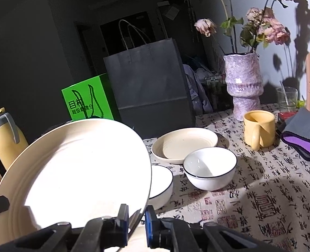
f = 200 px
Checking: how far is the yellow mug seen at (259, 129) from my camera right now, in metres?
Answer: 0.478 m.
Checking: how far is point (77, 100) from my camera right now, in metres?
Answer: 0.746 m.
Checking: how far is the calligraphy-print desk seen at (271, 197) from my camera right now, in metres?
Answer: 0.344 m.
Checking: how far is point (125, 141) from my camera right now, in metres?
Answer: 0.203 m.
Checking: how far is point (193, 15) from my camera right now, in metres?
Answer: 2.854 m.
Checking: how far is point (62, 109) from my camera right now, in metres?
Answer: 3.017 m.
